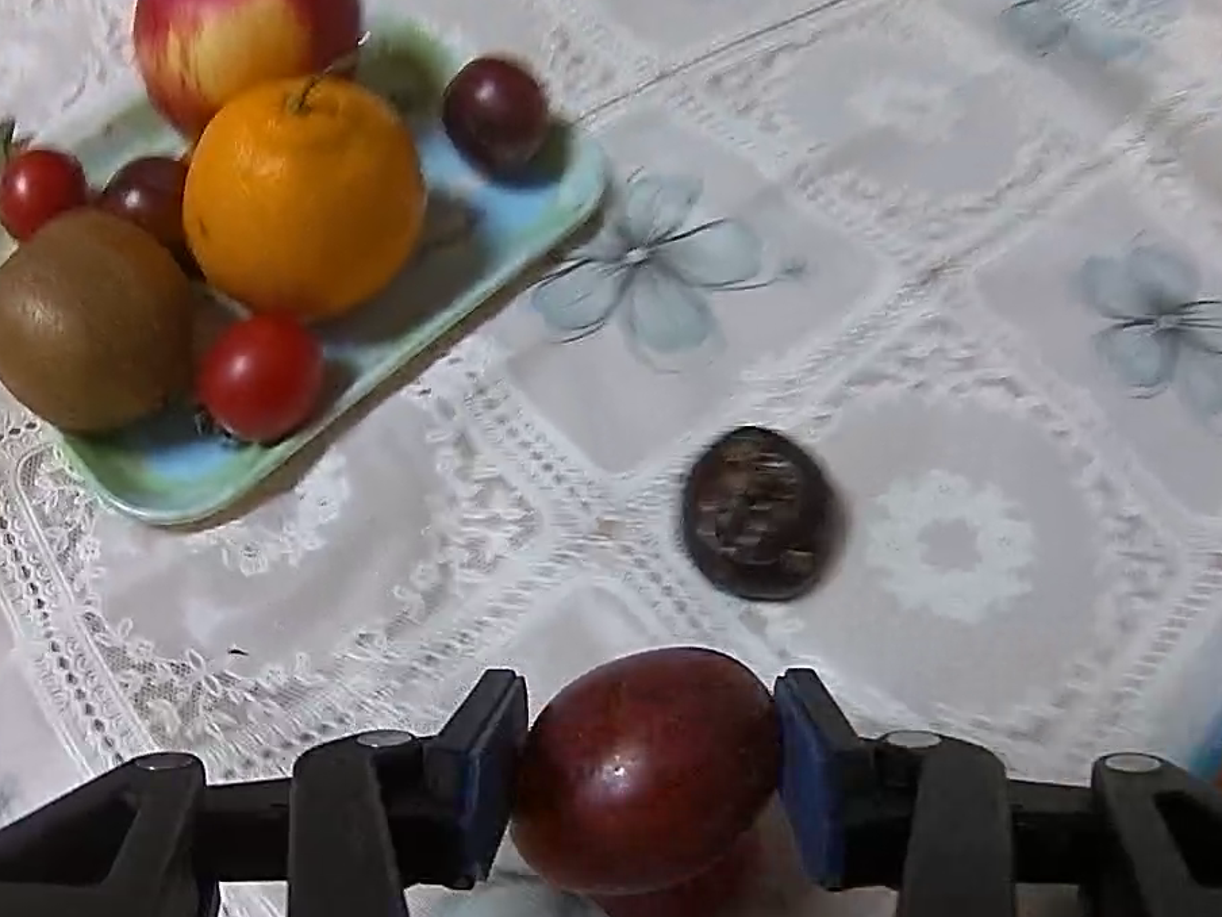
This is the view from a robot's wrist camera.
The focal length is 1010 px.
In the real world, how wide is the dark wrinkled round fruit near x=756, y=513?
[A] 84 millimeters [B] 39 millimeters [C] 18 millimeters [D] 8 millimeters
[B]
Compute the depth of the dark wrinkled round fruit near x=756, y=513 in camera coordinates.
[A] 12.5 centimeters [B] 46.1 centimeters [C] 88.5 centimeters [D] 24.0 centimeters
[D]
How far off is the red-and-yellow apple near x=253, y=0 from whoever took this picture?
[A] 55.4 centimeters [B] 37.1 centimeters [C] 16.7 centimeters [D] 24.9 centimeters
[D]
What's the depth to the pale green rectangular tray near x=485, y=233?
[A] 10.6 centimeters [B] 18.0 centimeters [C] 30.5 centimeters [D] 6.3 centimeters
[C]
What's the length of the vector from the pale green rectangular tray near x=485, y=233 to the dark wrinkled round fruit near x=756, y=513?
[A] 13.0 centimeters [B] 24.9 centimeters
[A]
